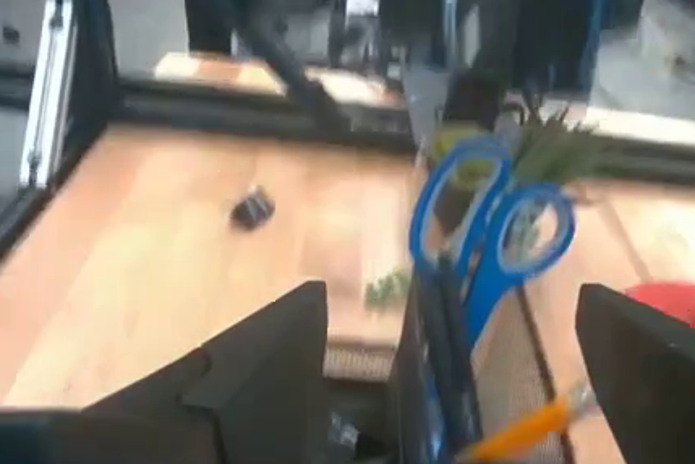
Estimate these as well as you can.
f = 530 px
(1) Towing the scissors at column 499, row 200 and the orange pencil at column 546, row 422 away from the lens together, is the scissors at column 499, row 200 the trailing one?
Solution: No
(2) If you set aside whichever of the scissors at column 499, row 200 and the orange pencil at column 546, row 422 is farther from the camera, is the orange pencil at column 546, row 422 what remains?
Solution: Yes
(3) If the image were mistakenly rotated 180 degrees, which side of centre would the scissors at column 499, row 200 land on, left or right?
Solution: Left
